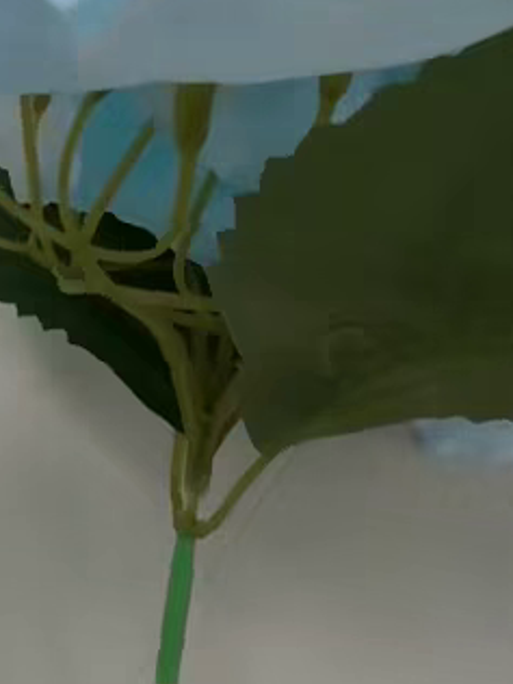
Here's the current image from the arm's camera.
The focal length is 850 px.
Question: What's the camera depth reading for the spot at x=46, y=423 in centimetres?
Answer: Looks like 19.6 centimetres.

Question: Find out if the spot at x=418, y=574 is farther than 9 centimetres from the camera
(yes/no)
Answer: Yes

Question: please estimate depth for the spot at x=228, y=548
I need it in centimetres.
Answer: The depth is 19.1 centimetres.

